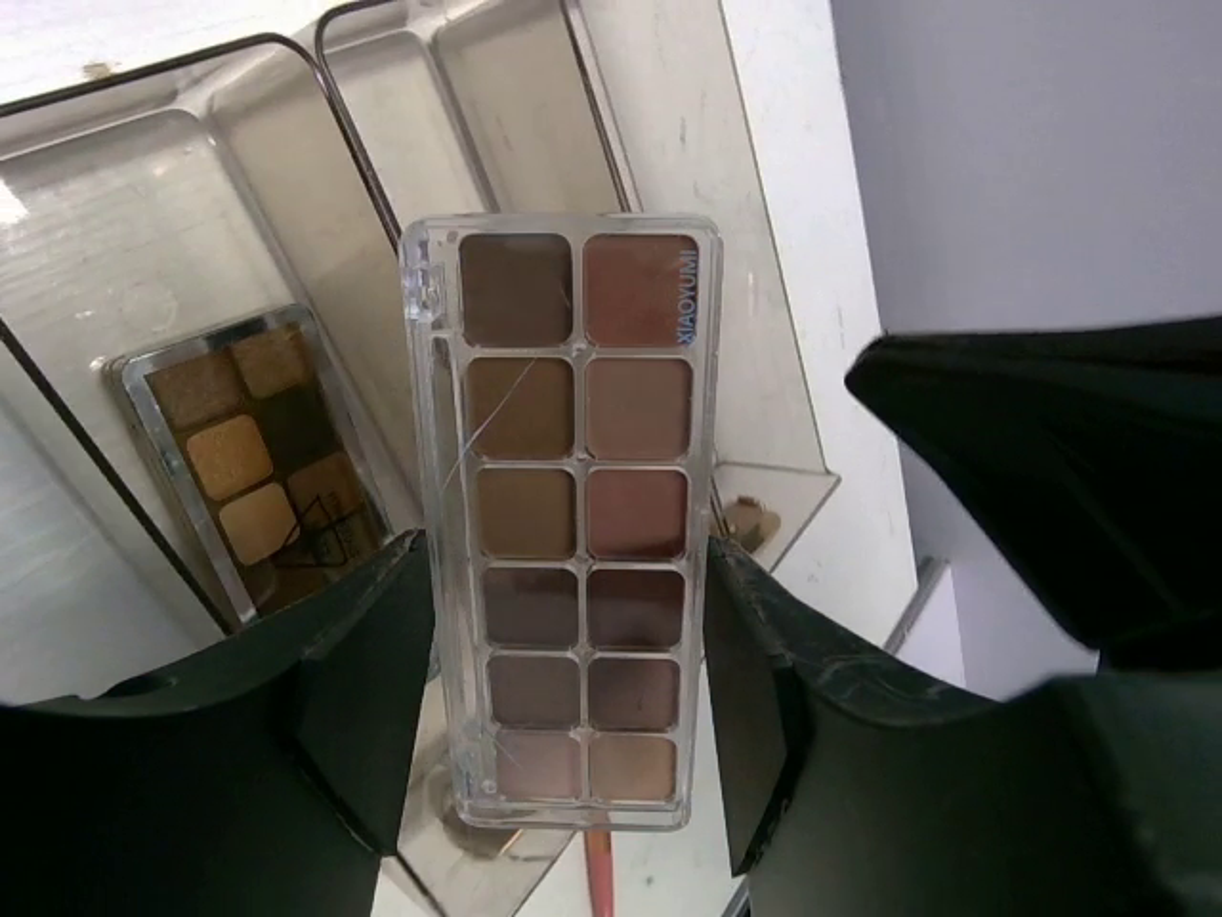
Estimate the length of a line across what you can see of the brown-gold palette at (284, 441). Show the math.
Real size: about 5.3 cm
Edges: (173, 497), (345, 411)
Size in pixels = sqrt((345 - 173)^2 + (497 - 411)^2) = 192 px
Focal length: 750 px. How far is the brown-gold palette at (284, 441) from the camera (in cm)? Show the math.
Distance = focal length * real size / size in pixels = 750 * 5.3 / 192 = 20.7 cm
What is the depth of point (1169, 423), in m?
0.13
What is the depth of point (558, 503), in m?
0.14
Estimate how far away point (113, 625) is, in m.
0.19
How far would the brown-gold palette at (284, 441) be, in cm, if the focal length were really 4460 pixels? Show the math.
Distance = focal length * real size / size in pixels = 4460 * 5.3 / 192 = 123.1 cm
